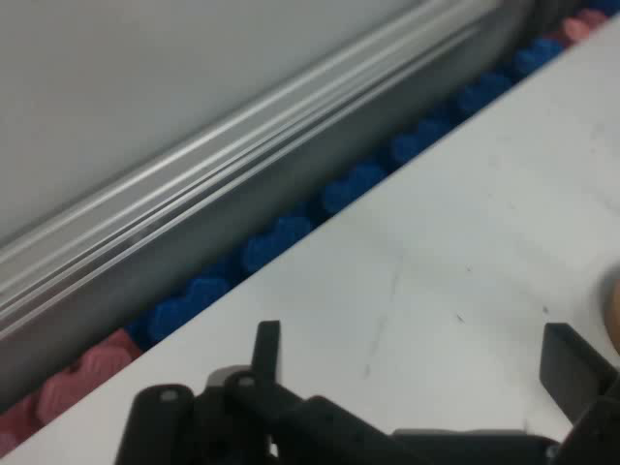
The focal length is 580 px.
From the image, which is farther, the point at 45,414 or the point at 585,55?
the point at 585,55

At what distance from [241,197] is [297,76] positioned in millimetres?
164

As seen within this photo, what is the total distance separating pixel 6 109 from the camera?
470mm

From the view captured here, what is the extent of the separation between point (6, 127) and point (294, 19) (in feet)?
1.065

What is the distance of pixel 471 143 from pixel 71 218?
429 mm

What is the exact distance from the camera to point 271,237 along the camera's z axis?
0.768 metres

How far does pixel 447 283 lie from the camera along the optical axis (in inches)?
22.22

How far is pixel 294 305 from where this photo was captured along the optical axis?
21.25 inches

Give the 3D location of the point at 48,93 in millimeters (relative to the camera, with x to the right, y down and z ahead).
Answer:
(-215, -114, 487)

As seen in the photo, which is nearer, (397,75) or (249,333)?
(249,333)

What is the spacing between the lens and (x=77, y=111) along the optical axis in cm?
52.0

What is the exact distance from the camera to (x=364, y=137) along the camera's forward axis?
0.889 metres

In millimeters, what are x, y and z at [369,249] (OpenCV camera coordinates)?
(58, 17, 576)

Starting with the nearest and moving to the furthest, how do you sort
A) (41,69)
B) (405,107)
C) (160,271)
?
(41,69)
(160,271)
(405,107)

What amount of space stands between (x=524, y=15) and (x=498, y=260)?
2.167 ft

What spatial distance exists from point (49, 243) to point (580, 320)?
19.92 inches

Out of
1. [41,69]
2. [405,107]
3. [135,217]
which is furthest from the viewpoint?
[405,107]

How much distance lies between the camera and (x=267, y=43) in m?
0.646

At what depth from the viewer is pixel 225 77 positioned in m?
0.630

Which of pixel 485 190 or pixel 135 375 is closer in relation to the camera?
pixel 135 375

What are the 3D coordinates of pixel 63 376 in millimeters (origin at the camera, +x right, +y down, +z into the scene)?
(-253, 148, 605)

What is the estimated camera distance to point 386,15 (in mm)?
769

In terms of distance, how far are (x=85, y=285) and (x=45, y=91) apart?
0.661ft
